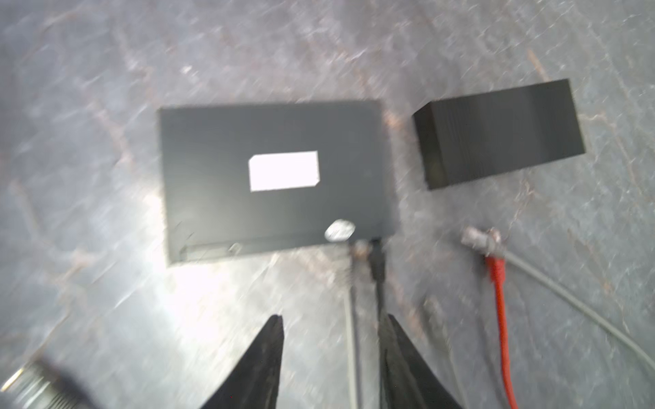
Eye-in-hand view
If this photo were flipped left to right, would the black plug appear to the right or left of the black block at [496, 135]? right
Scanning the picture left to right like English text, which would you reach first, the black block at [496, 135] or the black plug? the black plug
